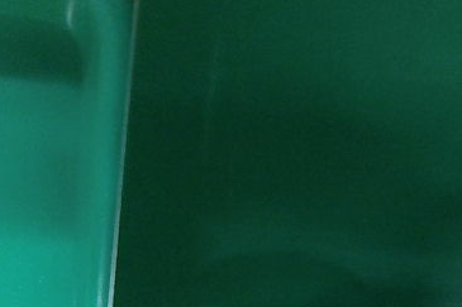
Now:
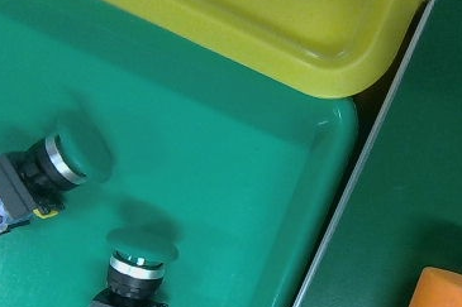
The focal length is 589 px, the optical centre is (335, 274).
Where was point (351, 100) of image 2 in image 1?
out of view
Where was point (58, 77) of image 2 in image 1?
out of view
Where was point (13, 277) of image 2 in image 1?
out of view
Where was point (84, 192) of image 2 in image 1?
out of view
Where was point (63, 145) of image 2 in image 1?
out of view
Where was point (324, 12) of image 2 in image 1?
out of view
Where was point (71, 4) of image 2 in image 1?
out of view
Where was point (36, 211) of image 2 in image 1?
out of view
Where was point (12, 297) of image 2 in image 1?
out of view
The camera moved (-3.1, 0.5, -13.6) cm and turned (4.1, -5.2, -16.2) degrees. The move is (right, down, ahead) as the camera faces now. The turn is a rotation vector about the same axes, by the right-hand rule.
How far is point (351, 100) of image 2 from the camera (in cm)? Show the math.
Same point in image 1: out of view, so can't triangulate
Depth ≈ 30.7 cm
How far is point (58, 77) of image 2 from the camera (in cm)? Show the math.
Same point in image 1: out of view, so can't triangulate
Depth ≈ 32.1 cm
